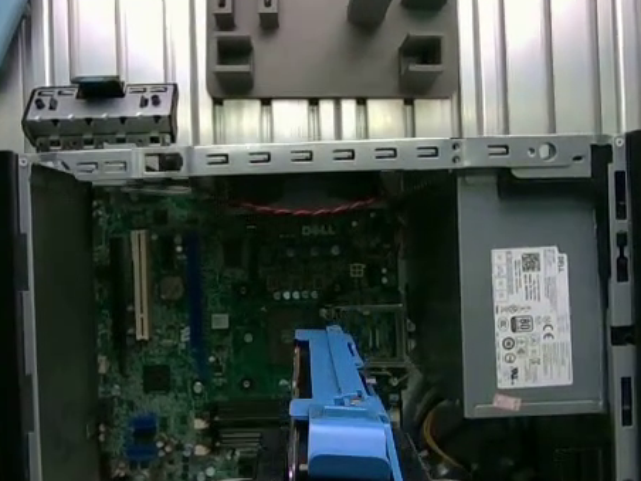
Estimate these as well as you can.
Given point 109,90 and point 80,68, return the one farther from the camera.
point 80,68
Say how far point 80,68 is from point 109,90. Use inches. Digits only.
6.2
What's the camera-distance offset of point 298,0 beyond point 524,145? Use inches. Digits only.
6.3
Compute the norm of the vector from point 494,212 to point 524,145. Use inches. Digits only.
1.5
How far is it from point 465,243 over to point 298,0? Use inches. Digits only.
10.5
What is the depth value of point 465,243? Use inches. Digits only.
12.3
